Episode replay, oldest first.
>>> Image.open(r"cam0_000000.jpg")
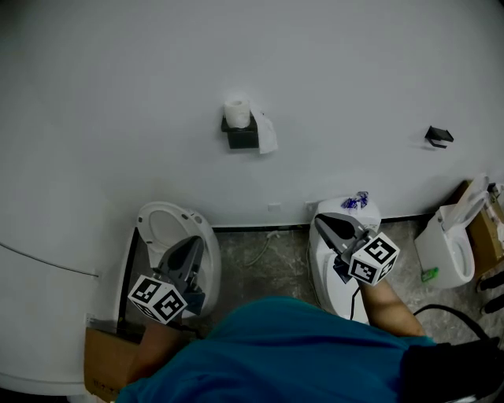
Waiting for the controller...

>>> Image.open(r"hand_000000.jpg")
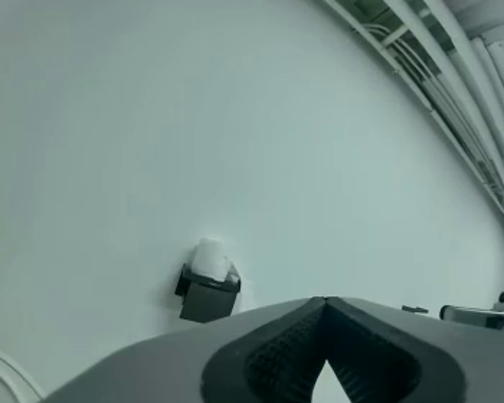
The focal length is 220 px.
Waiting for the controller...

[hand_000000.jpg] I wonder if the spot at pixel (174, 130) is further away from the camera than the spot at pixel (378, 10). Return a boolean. false
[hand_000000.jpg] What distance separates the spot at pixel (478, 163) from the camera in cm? 136.2 centimetres
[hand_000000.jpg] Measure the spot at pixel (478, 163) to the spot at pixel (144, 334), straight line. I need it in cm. 275.0 centimetres
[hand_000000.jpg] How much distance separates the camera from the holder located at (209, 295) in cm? 56.2 centimetres
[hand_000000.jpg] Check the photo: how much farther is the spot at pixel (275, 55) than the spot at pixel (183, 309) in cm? 26.9 centimetres
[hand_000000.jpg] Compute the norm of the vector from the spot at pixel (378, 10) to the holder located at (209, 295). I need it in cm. 180.1 centimetres
